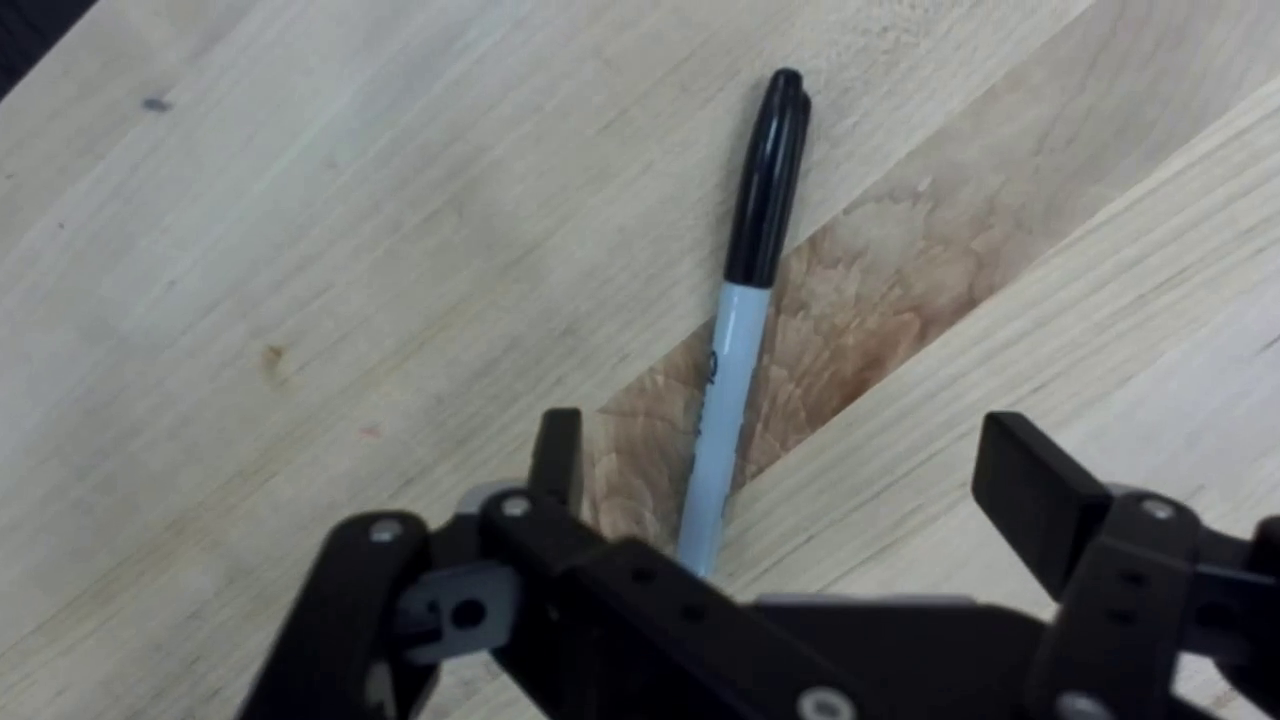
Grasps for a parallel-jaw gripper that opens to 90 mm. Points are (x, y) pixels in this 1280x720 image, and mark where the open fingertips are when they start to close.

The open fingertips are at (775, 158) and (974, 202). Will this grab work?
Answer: No

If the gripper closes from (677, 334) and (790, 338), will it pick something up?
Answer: Yes

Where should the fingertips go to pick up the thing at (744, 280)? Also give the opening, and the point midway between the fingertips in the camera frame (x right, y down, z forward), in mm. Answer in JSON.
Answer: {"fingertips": [[668, 320], [799, 343]], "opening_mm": 35, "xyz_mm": [23, -8, 189]}

